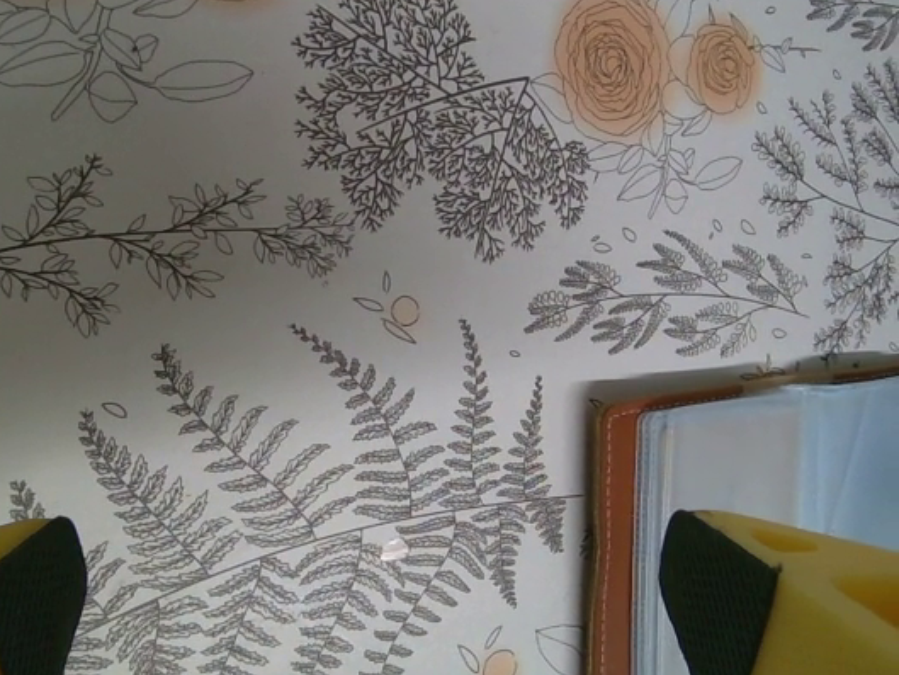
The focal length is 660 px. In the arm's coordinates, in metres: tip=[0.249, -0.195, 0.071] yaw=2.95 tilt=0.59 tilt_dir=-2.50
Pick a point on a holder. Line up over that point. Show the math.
Holder: pixel (610, 573)
Spot straight below the gripper: (263, 452)
Offset right in the picture: about 0.093 m
Offset up in the picture: about -0.042 m
Picture right, in the arm's axes = (cos(yaw), sin(yaw)) = (cos(2.95), sin(2.95)) = (-0.982, 0.190)
Picture up, in the arm's axes = (-sin(yaw), cos(yaw)) = (-0.190, -0.982)
Move = offset right * picture right + offset up * picture up = 0.093 * (-0.982, 0.190) + (-0.042) * (-0.190, -0.982) = (-0.083, 0.059) m
Target = tip + move = (0.249, -0.195) + (-0.083, 0.059) = (0.166, -0.136) m
Distance to move = sqrt((-0.083)^2 + 0.059^2) = 0.102 m
Lined up before the move (within 0.02 m)? 0.102 >= 0.02, so no
